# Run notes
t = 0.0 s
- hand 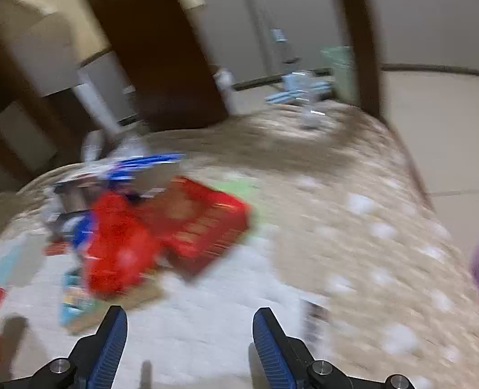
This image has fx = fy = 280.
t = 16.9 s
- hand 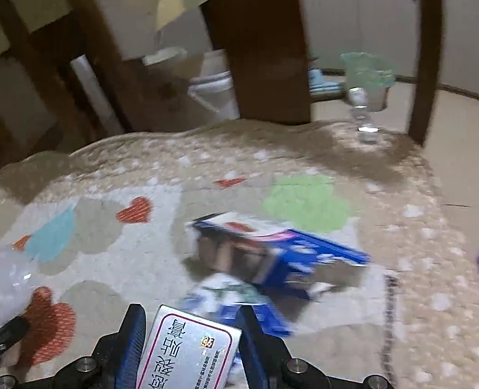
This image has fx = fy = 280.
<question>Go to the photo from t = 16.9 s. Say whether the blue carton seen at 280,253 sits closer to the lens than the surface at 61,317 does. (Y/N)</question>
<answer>Y</answer>
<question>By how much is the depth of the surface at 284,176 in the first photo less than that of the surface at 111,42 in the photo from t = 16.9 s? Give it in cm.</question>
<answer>3.5 cm</answer>
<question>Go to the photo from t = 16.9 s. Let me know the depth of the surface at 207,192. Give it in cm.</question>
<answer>~30.7 cm</answer>
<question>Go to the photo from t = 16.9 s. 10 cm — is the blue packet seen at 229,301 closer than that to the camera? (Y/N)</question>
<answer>N</answer>
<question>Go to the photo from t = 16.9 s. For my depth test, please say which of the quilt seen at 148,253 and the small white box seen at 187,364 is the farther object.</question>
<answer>The quilt</answer>
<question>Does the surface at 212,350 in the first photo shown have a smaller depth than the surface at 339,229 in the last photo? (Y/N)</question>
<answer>Y</answer>
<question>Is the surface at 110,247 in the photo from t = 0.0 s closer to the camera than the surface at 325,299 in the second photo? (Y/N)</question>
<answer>Y</answer>
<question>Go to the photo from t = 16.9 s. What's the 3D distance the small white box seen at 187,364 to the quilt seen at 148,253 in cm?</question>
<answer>~18.1 cm</answer>
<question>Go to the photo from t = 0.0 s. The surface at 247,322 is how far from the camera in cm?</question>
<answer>~14.5 cm</answer>
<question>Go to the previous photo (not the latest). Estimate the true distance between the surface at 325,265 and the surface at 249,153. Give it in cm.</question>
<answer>~14.4 cm</answer>
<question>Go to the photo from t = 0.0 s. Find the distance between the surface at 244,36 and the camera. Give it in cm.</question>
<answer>~126.5 cm</answer>
